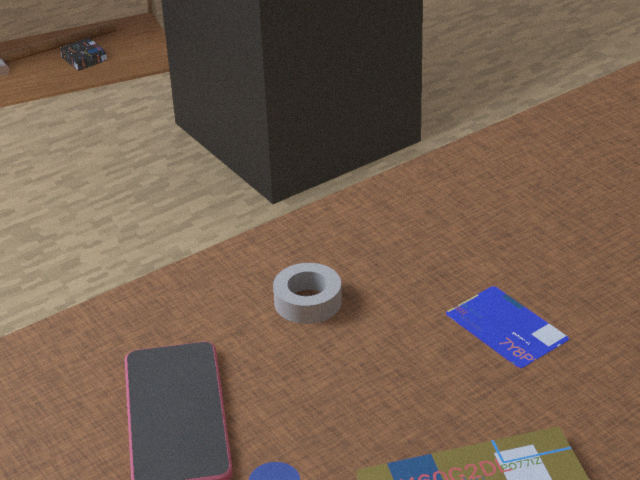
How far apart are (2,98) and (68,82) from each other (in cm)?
14.9

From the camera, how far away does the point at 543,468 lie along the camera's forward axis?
3.040 ft

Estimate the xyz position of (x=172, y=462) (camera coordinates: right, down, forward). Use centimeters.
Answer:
(-10.4, 15.6, 94.4)

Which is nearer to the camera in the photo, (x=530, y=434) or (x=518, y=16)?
(x=530, y=434)

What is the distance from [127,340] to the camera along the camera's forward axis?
1.062 metres

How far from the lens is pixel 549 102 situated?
1327mm

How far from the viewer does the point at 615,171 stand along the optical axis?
1.228 metres

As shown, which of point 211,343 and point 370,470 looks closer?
point 370,470

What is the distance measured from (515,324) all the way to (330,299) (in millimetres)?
147

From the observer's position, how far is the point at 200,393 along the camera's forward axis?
39.33 inches

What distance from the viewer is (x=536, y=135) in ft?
4.200

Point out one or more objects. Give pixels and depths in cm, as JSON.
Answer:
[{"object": "card", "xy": [507, 326], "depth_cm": 105.9}]

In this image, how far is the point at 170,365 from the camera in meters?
1.025

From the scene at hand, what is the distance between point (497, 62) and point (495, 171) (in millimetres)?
1818

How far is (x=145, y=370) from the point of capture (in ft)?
3.351

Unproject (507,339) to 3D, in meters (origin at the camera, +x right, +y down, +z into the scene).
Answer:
(0.146, 0.077, 1.047)

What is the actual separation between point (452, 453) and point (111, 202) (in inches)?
69.53

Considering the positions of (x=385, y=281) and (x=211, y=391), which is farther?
(x=385, y=281)
